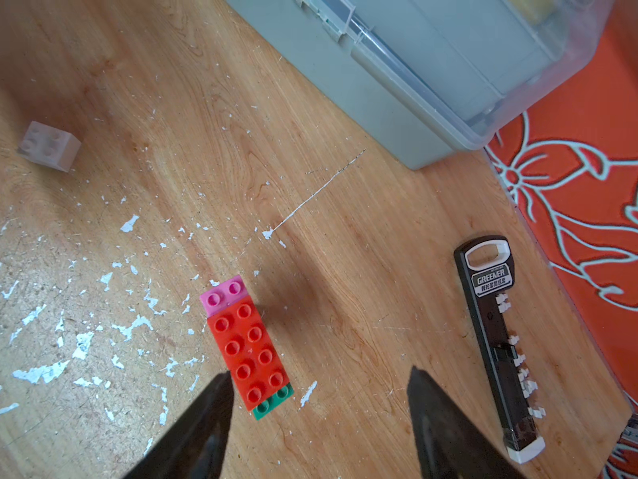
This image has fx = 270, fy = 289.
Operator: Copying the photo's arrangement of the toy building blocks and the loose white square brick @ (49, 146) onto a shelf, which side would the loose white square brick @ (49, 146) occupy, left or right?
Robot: Left
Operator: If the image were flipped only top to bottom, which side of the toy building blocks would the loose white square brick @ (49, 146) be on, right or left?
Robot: Left
